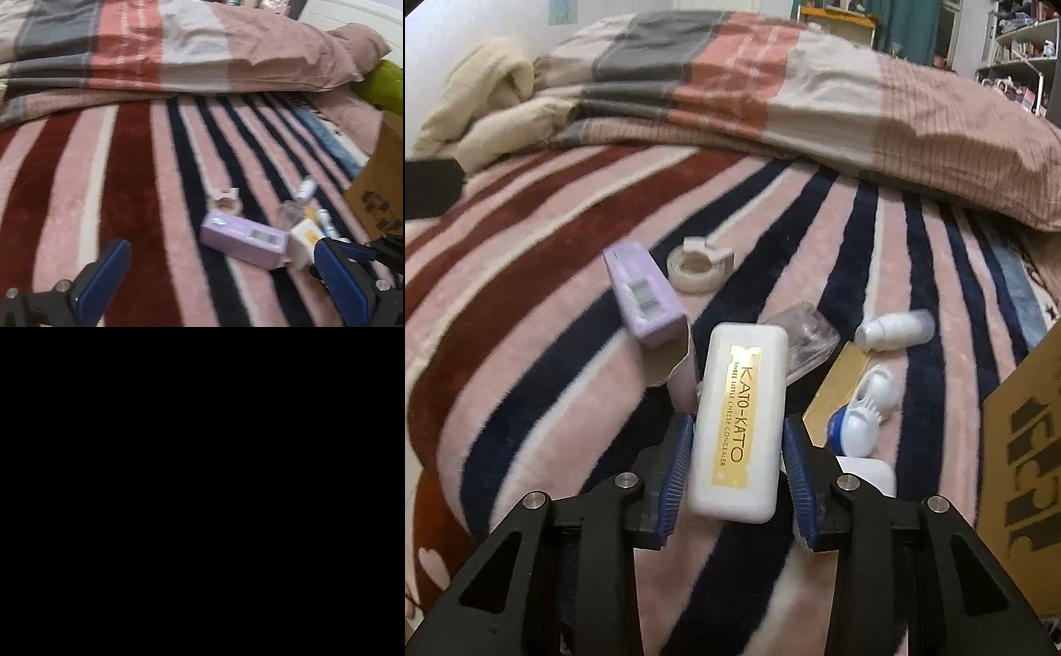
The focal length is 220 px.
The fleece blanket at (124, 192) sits 0.27 meters from the camera.
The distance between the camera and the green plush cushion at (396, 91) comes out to 0.51 meters.
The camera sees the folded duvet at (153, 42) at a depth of 0.44 meters.
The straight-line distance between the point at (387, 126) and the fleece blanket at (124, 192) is 0.36 meters.
